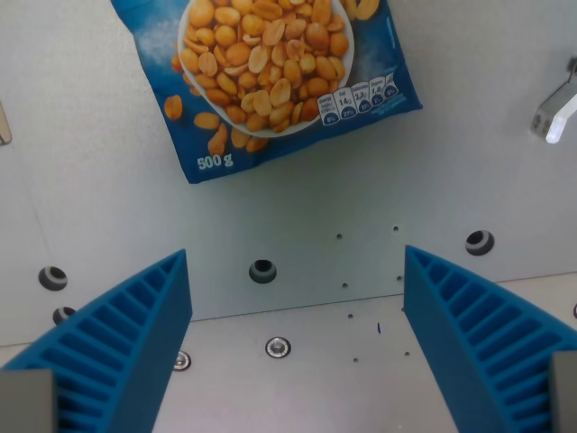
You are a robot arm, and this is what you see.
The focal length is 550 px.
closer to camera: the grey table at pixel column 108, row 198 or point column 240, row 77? Point column 240, row 77.
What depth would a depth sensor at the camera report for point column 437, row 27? Depth: 0.295 metres.
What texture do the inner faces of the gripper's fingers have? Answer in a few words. ridged, with parallel grooves
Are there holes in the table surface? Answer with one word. yes
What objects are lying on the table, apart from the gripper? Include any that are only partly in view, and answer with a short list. a blue bag of peanuts, a shiny metal piece, part of a tan object
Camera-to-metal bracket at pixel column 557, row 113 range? It's roughly 0.303 metres from the lens.
